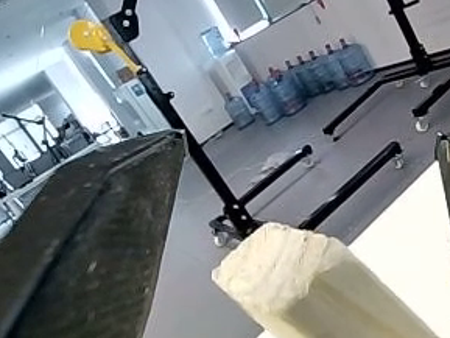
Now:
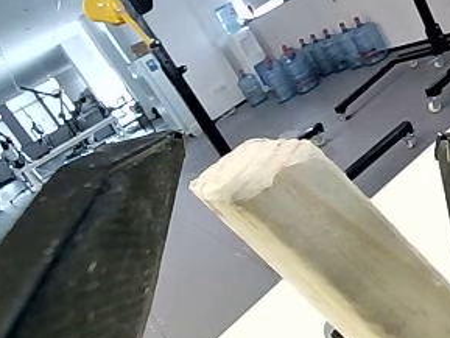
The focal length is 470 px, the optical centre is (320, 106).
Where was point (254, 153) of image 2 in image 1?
[279, 244]
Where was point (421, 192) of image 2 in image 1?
[416, 224]
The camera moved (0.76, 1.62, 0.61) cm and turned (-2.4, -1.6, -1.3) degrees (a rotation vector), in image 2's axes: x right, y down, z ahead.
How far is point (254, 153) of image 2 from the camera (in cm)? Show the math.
Match in image 1: (279, 244)
Lens distortion: small
With the camera's turn undone = (279, 244) rotated by (2.4, 1.6, 1.3) degrees = (290, 222)
Parallax in y = 222 - 153 = 69 px
Pixels from centre = 222 - 106 = 116 px
Depth = (focal length * move down - pixels from centre * move ahead) / parallax = (470 * 1.62 - 116 * 0.61) / 69 = (761.4 - 70.76) / 69 = 690.64 / 69 = 10.0 cm
